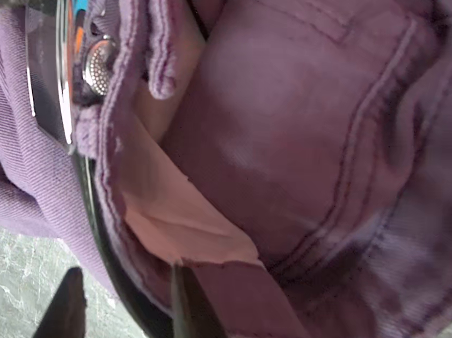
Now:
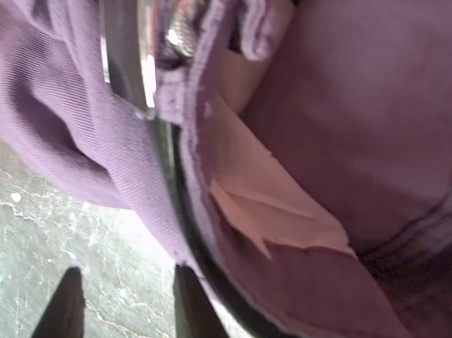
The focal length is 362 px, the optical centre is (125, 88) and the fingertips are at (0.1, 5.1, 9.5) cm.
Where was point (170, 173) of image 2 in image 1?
[90, 203]
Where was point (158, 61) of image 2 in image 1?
[76, 98]
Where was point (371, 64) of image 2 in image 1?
[264, 97]
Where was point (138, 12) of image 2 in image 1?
[56, 53]
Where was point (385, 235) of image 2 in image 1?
[287, 249]
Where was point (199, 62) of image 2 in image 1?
[109, 101]
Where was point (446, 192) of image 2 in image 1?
[330, 205]
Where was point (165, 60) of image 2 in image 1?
[83, 97]
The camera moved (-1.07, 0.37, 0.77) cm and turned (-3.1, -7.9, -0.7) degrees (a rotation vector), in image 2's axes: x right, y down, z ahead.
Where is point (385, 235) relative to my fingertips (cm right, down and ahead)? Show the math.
In image 1: (287, 249)
Lens distortion: small
Corrected for the turn = (287, 249) rotated by (3.1, 7.9, 0.7) degrees = (344, 239)
Parallax in x = 344 − 385 = -41 px
Pixels from centre = 344 − 125 = 219 px
Depth = (focal length × move right − pixels from centre × move ahead) / parallax = (362 × (-1.07) − 219 × 0.77) / (-41) = (-387.34 − 168.63) / (-41) = -555.97 / (-41) = 13.6 cm
Right of the camera ≈ 9.8 cm
Down from the camera ≈ 5.2 cm
From the fingertips = (right, down, depth) − fingertips = (9.8, 5.2, 13.6) − (0.1, 5.1, 9.5) = (9.7, 0.1, 4.1) cm
Would closing now pinch that exact spot? no
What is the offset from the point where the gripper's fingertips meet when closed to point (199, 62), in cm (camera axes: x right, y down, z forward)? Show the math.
In image 1: (109, 101)
Lens distortion: small
Corrected for the turn = (109, 101) rotated by (3.1, 7.9, 0.7) degrees = (159, 81)
Parallax in x = 159 − 199 = -40 px
Pixels from centre = 159 − 125 = 34 px
Depth = (focal length × move right − pixels from centre × move ahead) / parallax = (362 × (-1.07) − 34 × 0.77) / (-40) = (-387.34 − 26.18) / (-40) = -413.52 / (-40) = 10.3 cm
Right of the camera = (x − centre x) × depth / focal length = (199 − 125) × 10.3 / 362 = 2.1 cm
Down from the camera = (y − centre y) × depth / focal length = (62 − 88) × 10.3 / 362 = -0.7 cm
From the fingertips = (right, down, depth) − fingertips = (2.1, -0.7, 10.3) − (0.1, 5.1, 9.5) = (2.0, -5.8, 0.8) cm
Would closing now pinch that exact spot? no
